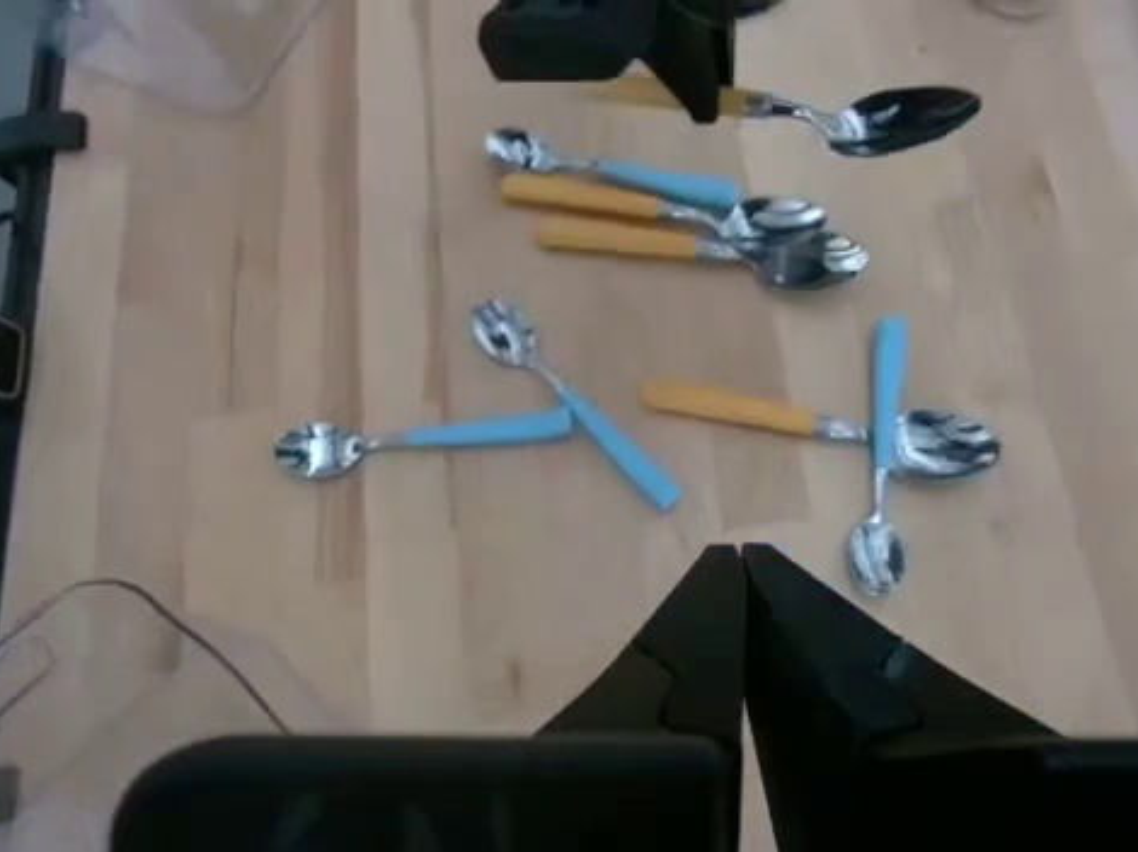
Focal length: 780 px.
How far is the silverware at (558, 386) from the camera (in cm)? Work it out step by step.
Real span ≈ 15.7 cm
Edges: (478, 306), (675, 503)
Span in the image = √((675 - 478)² + (503 - 306)²) = 279 px
Distance from the camera = focal length × real span / span in the image = 780 × 15.7 / 279 = 43.9 cm
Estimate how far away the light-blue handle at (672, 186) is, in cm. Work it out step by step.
Real span ≈ 8.6 cm
Edges: (600, 175), (741, 197)
Span in the image = √((741 - 600)² + (197 - 175)²) = 143 px
Distance from the camera = focal length × real span / span in the image = 780 × 8.6 / 143 = 46.9 cm
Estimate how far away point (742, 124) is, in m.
0.49
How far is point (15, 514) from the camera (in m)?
0.41
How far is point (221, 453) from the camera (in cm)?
42.1
